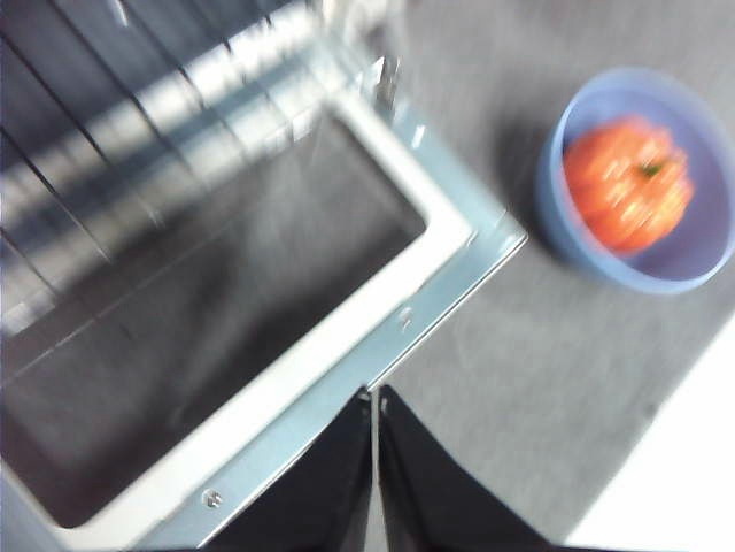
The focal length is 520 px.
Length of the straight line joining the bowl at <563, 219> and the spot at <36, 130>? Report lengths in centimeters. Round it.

~29cm

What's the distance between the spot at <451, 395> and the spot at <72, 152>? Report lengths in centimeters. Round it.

It comes to 23cm.

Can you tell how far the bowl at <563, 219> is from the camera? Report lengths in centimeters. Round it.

It's 31cm away.

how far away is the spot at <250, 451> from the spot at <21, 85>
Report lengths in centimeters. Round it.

I get 22cm.

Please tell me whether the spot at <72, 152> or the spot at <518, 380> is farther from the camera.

Farther: the spot at <518, 380>

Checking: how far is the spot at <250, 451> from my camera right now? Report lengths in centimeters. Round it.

Depth: 24cm.

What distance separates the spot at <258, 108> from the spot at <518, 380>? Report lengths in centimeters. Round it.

roughly 22cm

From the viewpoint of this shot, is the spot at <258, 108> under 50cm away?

Yes

